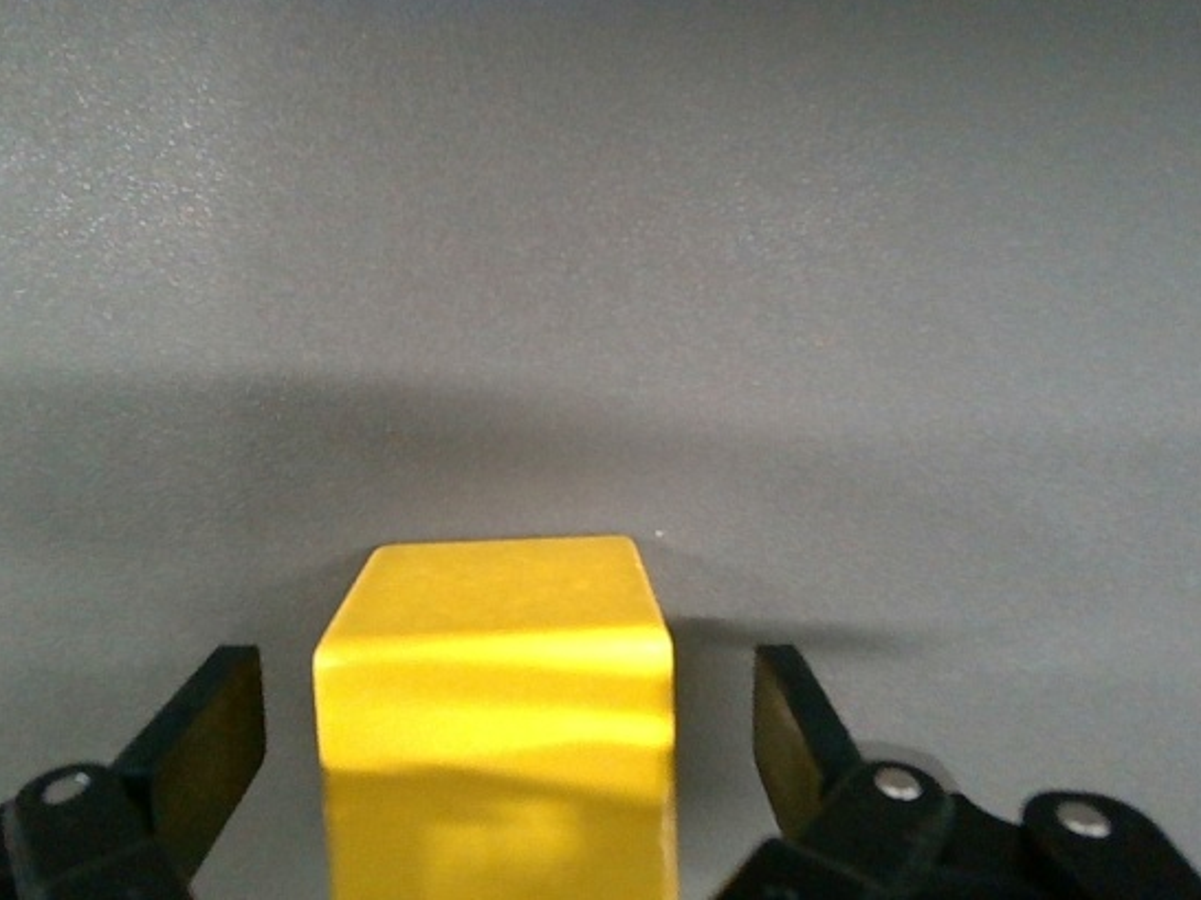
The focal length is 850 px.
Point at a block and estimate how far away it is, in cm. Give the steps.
Location: (493, 674)
Endpoints: (318, 722), (672, 717)
Size in the image = √((672 - 318)² + (722 - 717)²) = 354 px
True size ≈ 4.6 cm
Distance = focal length · true size / size in the image = 850 · 4.6 / 354 = 11.0 cm
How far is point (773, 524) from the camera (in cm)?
16.2
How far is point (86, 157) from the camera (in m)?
0.154
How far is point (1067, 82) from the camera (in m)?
0.158
